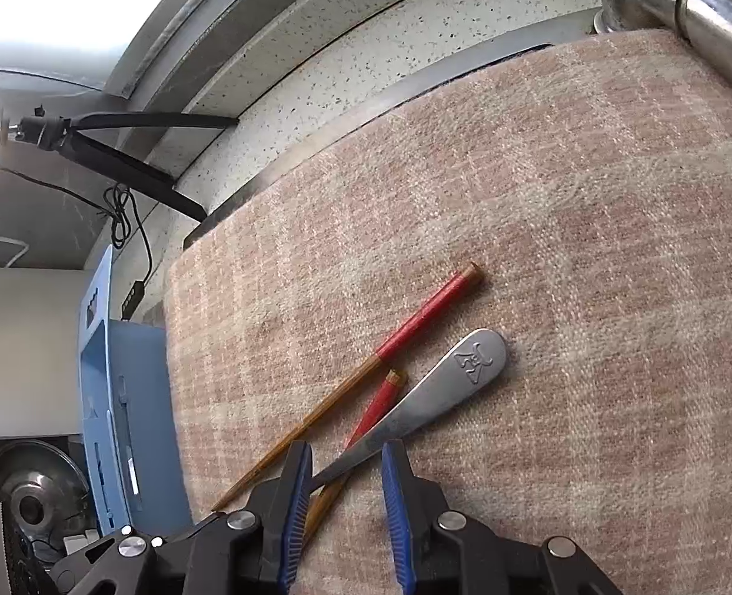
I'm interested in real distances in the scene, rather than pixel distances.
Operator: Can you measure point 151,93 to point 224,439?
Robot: roughly 32.3cm
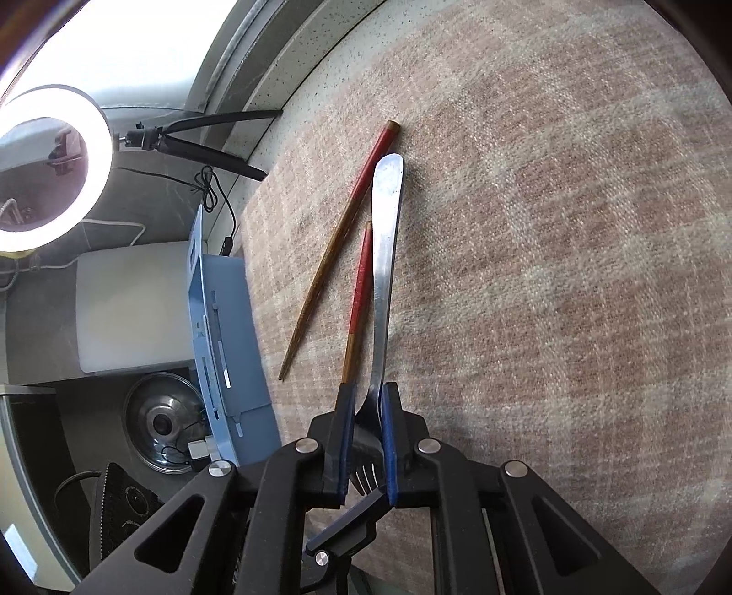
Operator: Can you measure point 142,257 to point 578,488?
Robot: roughly 74.9cm
